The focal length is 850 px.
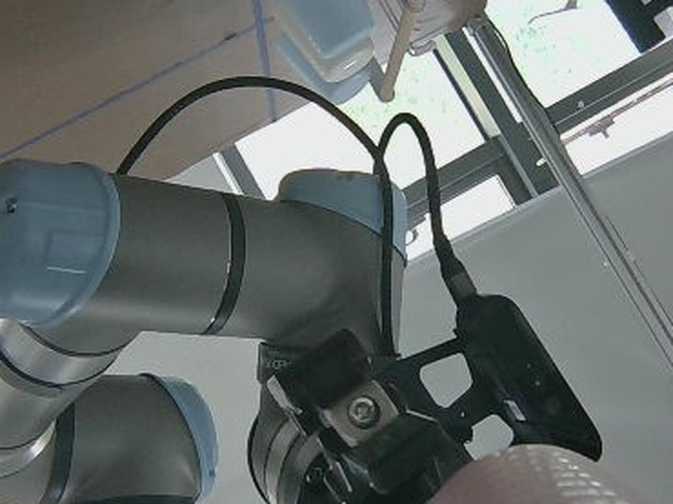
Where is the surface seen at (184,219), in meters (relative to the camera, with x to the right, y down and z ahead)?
(-0.077, -0.017, 0.435)

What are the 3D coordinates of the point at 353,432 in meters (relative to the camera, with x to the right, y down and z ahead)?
(0.006, 0.062, 0.289)

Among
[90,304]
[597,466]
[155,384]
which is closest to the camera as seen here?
[597,466]

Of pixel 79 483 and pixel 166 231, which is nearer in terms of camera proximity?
pixel 166 231

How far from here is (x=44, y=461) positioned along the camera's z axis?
0.64m

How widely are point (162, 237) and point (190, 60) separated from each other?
0.63 metres

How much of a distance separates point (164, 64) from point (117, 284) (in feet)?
2.03

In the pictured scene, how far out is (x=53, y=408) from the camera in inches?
21.35

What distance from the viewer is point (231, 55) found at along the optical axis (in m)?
1.06

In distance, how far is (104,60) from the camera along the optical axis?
2.964 feet

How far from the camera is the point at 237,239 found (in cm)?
44.7

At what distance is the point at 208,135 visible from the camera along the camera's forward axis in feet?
4.25

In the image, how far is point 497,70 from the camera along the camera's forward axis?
4.616 feet

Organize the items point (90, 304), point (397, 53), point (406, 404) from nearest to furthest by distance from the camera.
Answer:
point (406, 404) → point (90, 304) → point (397, 53)

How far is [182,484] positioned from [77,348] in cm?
29.5

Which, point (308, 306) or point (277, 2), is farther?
point (277, 2)

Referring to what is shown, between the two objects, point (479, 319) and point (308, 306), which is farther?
point (308, 306)

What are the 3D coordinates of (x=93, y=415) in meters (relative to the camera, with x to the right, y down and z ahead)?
(-0.194, 0.131, 0.680)

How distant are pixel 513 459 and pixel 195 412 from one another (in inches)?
22.38

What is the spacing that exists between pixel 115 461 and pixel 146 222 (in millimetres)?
332

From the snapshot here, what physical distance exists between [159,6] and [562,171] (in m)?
0.77

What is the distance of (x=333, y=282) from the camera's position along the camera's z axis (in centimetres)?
47.4

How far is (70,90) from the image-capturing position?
3.035 feet
